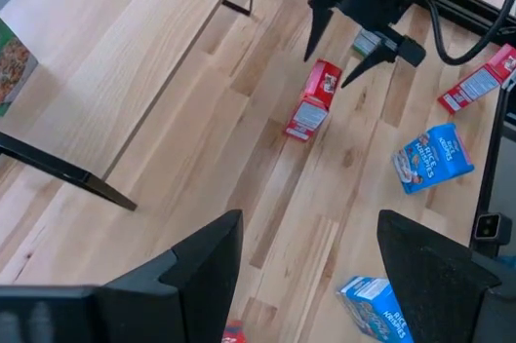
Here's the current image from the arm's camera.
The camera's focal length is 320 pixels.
Within 36 millimetres, is the end effector aimed at the red cereal box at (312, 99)?
Options: No | Yes
Yes
What's the forward offset of the red cereal box from the fingertips along the tool axis?
Options: 644 millimetres | 1256 millimetres | 330 millimetres | 2451 millimetres
330 millimetres
